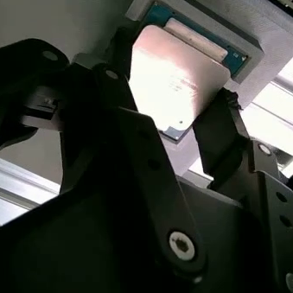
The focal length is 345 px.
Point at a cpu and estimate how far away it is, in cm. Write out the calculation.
Position in the image: (176, 78)
Edge pixels: (132, 48), (203, 107)
Size in pixels = sqrt((203 - 132)**2 + (107 - 48)**2) = 92 px
True size ~ 4.1 cm
Distance from the camera = focal length * true size / size in pixels = 345 * 4.1 / 92 = 15.4 cm
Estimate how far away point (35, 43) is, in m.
0.11
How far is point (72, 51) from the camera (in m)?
0.16
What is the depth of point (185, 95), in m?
0.15
